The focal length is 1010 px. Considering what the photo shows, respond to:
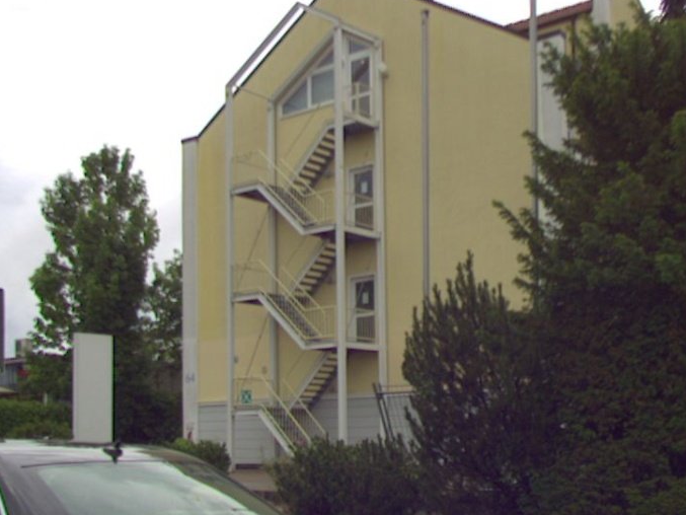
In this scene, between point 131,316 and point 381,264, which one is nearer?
point 381,264

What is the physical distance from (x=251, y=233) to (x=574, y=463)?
23.0m

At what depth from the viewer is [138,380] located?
3816cm

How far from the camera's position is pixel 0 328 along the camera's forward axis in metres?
19.3

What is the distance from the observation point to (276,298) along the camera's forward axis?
104 feet

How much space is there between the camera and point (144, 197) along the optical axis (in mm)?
38831

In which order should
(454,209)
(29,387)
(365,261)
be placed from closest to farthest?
(454,209) → (365,261) → (29,387)

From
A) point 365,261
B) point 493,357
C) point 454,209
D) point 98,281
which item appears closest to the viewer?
point 493,357

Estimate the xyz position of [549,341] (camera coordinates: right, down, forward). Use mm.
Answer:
(2263, 895, 11014)

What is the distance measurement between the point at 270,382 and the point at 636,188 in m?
22.3

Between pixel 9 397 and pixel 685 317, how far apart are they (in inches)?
1383

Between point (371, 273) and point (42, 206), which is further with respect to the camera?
point (42, 206)

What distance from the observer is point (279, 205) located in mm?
29504

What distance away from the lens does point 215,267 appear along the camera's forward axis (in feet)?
111

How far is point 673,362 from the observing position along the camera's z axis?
35.0 feet

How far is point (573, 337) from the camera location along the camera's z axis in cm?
1085

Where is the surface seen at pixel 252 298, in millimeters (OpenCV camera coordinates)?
(-2886, 1306, 32488)

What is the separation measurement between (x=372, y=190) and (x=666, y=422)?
22.6 metres

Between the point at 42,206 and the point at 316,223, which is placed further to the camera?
the point at 42,206

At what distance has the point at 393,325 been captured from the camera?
2876 centimetres

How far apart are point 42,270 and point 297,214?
1394cm

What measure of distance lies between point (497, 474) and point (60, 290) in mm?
28701

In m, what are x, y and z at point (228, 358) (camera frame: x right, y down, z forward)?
(-3.74, 3.20, 32.90)
